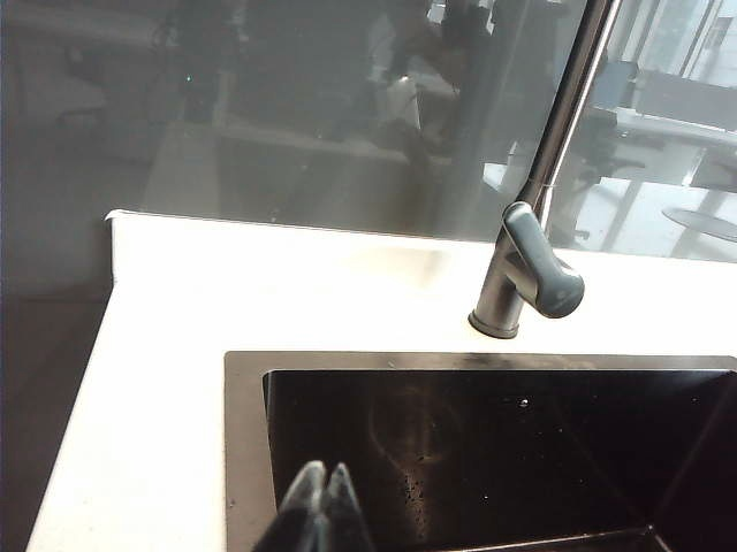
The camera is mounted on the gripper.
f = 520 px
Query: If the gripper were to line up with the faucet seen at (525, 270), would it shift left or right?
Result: right
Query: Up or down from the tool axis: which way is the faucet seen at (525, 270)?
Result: down
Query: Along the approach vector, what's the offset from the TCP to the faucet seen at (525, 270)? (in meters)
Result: around 0.299 m
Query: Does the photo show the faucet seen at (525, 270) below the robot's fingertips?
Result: no
